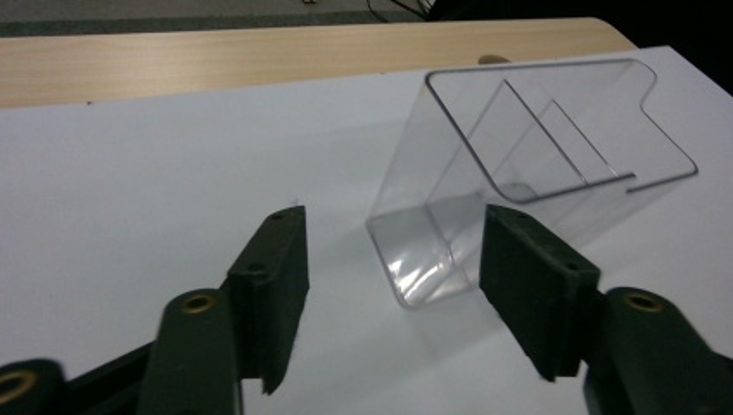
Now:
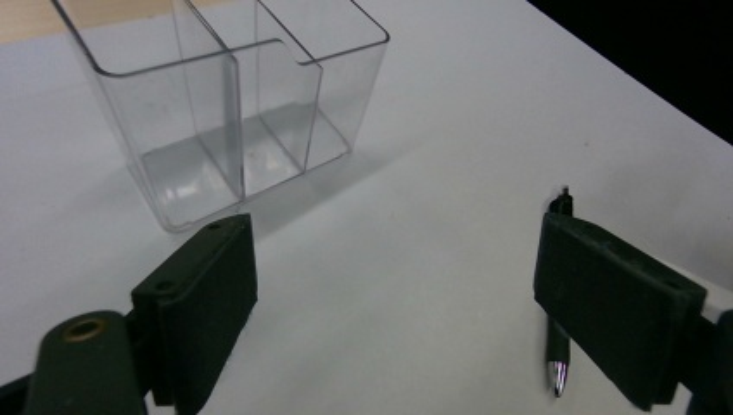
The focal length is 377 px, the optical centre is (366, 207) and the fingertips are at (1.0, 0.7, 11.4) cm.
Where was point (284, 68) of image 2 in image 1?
[613, 196]
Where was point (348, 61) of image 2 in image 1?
[656, 190]
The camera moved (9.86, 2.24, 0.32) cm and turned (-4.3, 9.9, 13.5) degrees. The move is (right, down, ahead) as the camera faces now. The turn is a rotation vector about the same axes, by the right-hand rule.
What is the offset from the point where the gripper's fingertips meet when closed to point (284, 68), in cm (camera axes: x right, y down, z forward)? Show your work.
Match in image 1: (613, 196)
Lens distortion: small
Corrected for the turn = (613, 196) rotated by (4.3, -9.9, -13.5) degrees = (519, 124)
Disparity in x = 519 - 284 = 235 px
Pixels from centre = 519 - 366 = 153 px
Depth = (focal length * move right - pixels from centre * move ahead) / disparity = (377 * 9.86 - 153 * 0.32) / 235 = (3717.22 - 48.96) / 235 = 3668.26 / 235 = 15.6 cm
Right of the camera = (x - centre x) * depth / focal length = (284 - 366) * 15.6 / 377 = -3.4 cm
Down from the camera = (y - centre y) * depth / focal length = (68 - 207) * 15.6 / 377 = -5.8 cm
From the fingertips = (right, down, depth) - fingertips = (-3.4, -5.8, 15.6) - (1.0, 0.7, 11.4) = (-4.4, -6.5, 4.2) cm
Would the fingertips close on that exact spot? no
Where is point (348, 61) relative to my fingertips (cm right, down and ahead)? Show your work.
Match in image 1: (656, 190)
Lens distortion: small
Corrected for the turn = (656, 190) rotated by (4.3, -9.9, -13.5) degrees = (553, 111)
Disparity in x = 553 - 348 = 205 px
Pixels from centre = 553 - 366 = 187 px
Depth = (focal length * move right - pixels from centre * move ahead) / disparity = (377 * 9.86 - 187 * 0.32) / 205 = (3717.22 - 59.84) / 205 = 3657.38 / 205 = 17.8 cm
Right of the camera = (x - centre x) * depth / focal length = (348 - 366) * 17.8 / 377 = -0.8 cm
Down from the camera = (y - centre y) * depth / focal length = (61 - 207) * 17.8 / 377 = -6.9 cm
From the fingertips = (right, down, depth) - fingertips = (-0.8, -6.9, 17.8) - (1.0, 0.7, 11.4) = (-1.8, -7.6, 6.4) cm
Would the fingertips close on that exact spot? no
